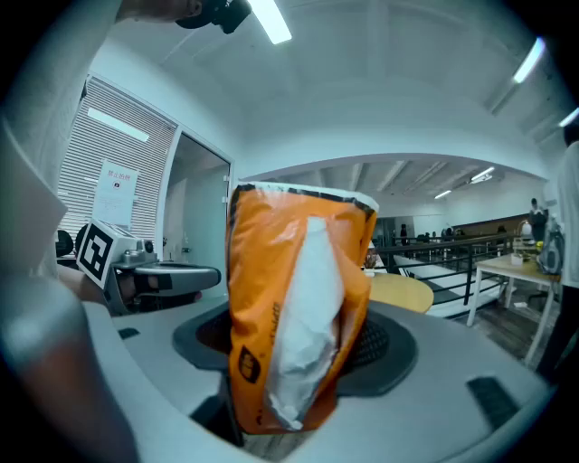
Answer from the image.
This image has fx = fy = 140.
point [252, 133] camera depth: 203 cm
dist point [245, 255] to point [335, 140]: 198 cm
point [264, 108] depth: 199 cm
farther item, point [335, 140] vs point [245, 255]: point [335, 140]
point [255, 151] depth from viewpoint: 194 cm
est. distance point [327, 116] to point [255, 151]: 122 cm
dist point [264, 108] to point [261, 173]: 146 cm
viewer distance to point [261, 173]: 184 cm
